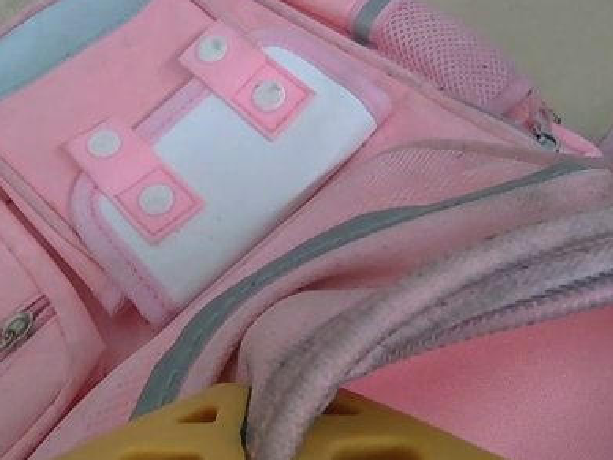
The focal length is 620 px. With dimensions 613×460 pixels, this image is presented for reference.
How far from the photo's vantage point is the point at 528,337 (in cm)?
17.3

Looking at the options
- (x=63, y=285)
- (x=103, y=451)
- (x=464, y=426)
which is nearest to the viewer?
(x=103, y=451)

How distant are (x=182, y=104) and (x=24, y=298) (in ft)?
0.295

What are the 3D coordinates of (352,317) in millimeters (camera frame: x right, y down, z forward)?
(5, 11, 77)

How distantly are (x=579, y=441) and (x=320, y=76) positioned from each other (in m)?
0.145

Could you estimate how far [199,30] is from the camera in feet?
0.795

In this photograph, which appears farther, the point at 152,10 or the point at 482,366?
the point at 152,10

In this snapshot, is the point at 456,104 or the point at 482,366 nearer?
the point at 482,366

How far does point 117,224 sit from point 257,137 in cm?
5.9

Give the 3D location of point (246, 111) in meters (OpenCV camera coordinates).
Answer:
(-0.022, -0.044, 0.226)

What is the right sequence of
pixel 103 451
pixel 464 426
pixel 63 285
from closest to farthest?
pixel 103 451 < pixel 464 426 < pixel 63 285

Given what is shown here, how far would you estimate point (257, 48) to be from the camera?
23.5 centimetres

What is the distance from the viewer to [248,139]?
8.80 inches

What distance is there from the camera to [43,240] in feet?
0.722

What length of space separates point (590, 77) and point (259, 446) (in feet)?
1.144

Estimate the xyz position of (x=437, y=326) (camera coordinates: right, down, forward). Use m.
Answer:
(0.016, 0.012, 0.078)

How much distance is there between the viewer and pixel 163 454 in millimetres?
72

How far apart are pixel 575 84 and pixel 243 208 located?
0.236 metres

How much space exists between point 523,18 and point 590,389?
26.5 centimetres

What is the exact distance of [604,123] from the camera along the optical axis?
34.6cm

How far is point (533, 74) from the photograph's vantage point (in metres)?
0.357

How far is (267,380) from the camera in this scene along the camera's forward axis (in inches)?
3.06
